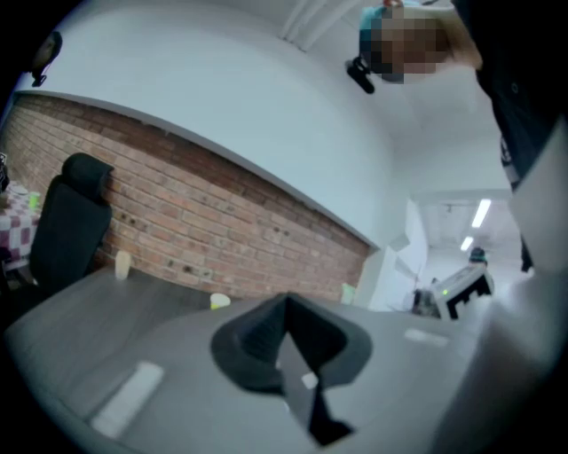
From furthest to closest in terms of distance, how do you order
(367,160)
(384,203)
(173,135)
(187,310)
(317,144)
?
(384,203), (367,160), (317,144), (173,135), (187,310)

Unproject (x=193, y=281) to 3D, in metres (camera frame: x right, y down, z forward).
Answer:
(-0.437, 0.261, 0.549)

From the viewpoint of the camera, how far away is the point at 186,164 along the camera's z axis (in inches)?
20.19

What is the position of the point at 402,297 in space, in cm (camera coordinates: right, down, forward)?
(262.5, 157.0, 222.7)

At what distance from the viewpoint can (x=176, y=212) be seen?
509 mm

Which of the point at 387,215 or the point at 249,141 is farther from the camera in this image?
the point at 387,215

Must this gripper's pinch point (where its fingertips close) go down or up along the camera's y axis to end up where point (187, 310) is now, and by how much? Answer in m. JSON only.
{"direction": "down", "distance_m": 0.253}

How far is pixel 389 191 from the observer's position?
4.102 feet

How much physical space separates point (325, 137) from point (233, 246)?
84.4 centimetres

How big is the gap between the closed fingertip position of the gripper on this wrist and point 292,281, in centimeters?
77.2

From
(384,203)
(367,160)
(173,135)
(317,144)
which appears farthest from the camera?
(384,203)

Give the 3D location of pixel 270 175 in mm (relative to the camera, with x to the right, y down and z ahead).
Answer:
(-69, -246, 604)

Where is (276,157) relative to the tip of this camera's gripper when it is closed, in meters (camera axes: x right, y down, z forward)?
(-0.048, -0.385, 0.480)

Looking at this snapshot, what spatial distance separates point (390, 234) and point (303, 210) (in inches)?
39.01

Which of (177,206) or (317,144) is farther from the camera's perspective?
(317,144)

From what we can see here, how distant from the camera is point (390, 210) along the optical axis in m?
1.21

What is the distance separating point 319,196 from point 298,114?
50.2cm

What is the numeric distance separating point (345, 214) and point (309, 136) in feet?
1.77

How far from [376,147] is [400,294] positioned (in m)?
2.94

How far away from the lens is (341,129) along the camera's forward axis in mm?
828

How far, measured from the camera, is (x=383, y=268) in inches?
44.78

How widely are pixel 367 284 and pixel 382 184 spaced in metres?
1.02

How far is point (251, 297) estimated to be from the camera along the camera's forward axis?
693 mm

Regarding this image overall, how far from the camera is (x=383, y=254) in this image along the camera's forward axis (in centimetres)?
114.6

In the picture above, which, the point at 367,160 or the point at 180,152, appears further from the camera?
the point at 367,160

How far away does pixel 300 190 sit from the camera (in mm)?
661

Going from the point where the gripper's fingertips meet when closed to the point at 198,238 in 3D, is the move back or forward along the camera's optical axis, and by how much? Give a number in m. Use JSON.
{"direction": "forward", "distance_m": 0.451}
